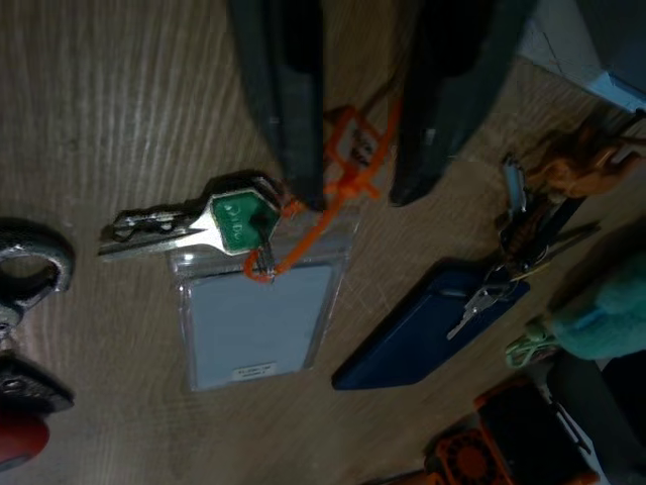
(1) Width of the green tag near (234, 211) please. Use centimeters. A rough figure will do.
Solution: 2 centimeters.
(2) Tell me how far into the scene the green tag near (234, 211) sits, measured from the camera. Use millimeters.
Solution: 127 millimeters.
